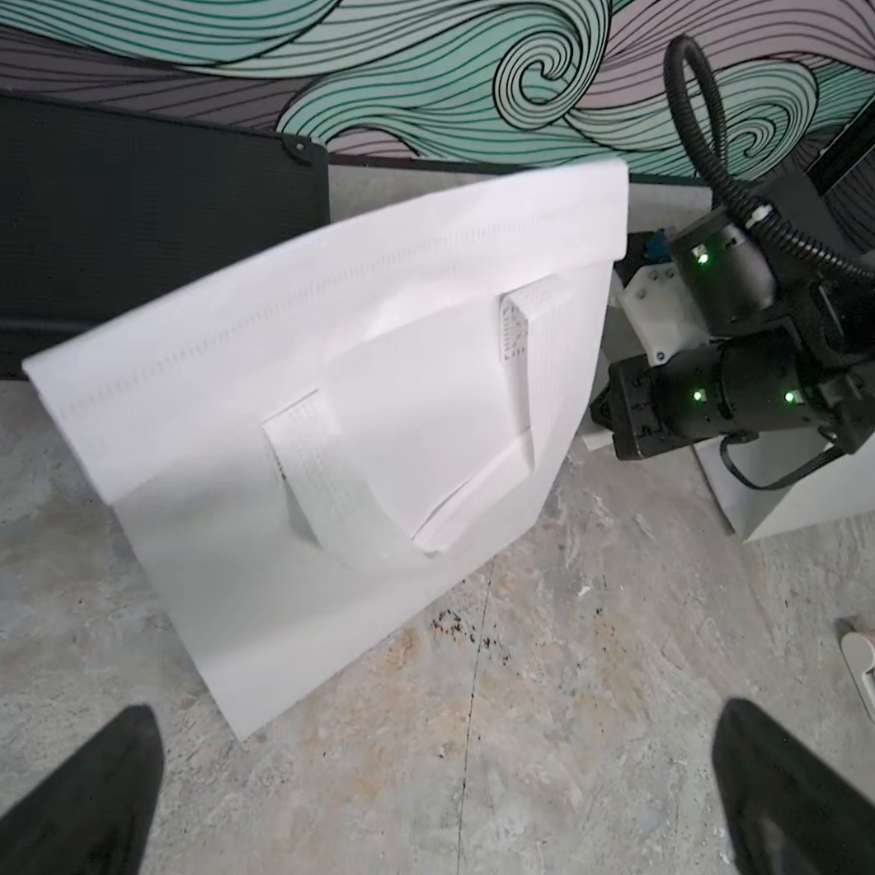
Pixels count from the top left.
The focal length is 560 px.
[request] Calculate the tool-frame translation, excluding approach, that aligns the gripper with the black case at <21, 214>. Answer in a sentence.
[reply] Shift 0.275 m left and 0.027 m up.
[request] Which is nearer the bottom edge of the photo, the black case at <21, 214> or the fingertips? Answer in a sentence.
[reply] The fingertips are closer to the bottom edge than the black case at <21, 214>.
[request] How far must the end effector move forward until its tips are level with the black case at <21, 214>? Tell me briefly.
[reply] The black case at <21, 214>: 0.318 m.
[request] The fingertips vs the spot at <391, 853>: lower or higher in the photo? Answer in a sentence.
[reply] The fingertips are higher in the photo.
